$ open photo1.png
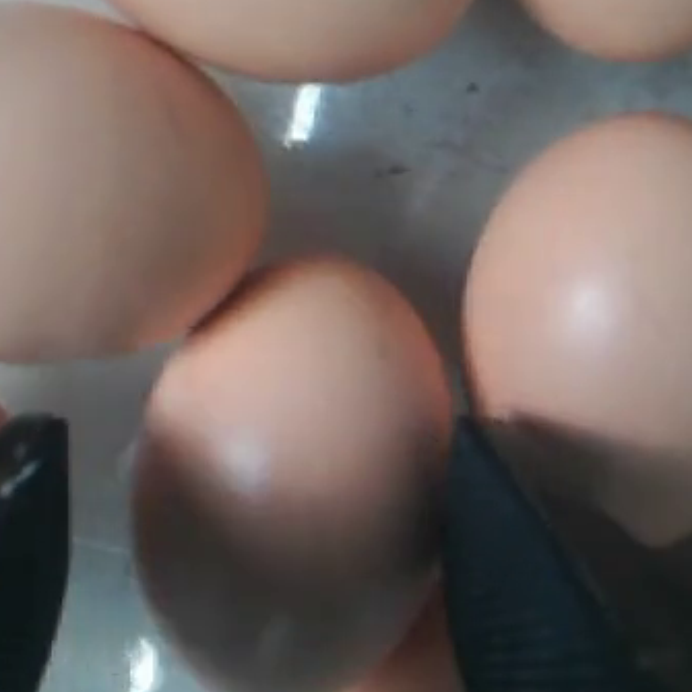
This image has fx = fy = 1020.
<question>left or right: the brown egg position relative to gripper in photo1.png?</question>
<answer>Left.</answer>
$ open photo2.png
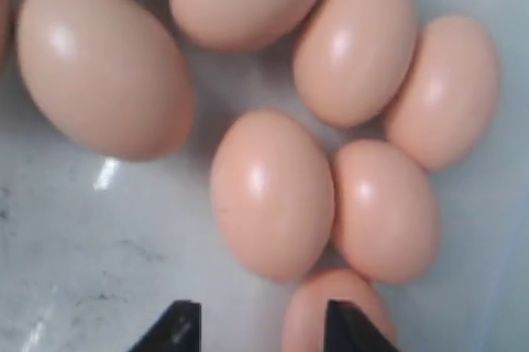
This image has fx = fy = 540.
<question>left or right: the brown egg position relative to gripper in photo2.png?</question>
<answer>Right.</answer>
